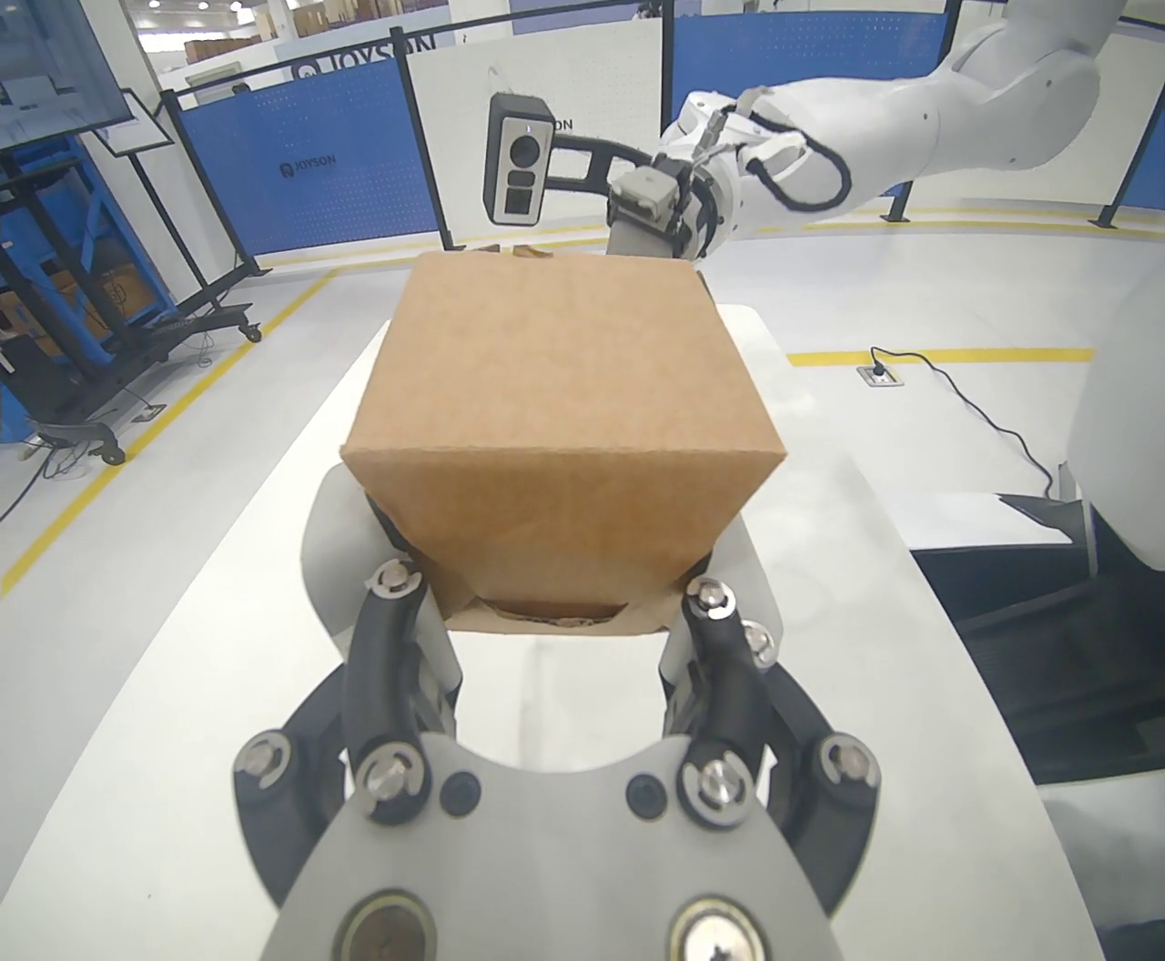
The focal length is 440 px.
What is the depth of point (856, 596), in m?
0.316
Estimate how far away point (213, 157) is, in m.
2.592
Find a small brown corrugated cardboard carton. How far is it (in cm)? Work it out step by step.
Position in the image: (564, 429)
Edges: (349, 438), (783, 449)
Apparent size = sqrt((783 - 349)^2 + (449 - 438)^2) = 434 px
Physical size ≈ 7.3 cm
Distance = focal length * physical size / apparent size = 440 * 7.3 / 434 = 7.4 cm
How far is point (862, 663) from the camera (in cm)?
28.1
